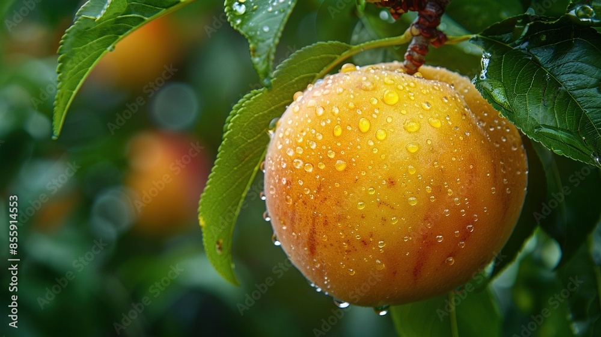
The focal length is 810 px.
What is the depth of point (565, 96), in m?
0.21
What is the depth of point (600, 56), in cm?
21.5
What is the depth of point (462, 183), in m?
0.22
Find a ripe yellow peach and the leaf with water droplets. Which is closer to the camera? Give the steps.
Ripe yellow peach: pixel (392, 183), depth ≈ 21.6 cm
Leaf with water droplets: pixel (252, 147), depth ≈ 25.1 cm
Comparison: 21.6 < 25.1
Closer: ripe yellow peach
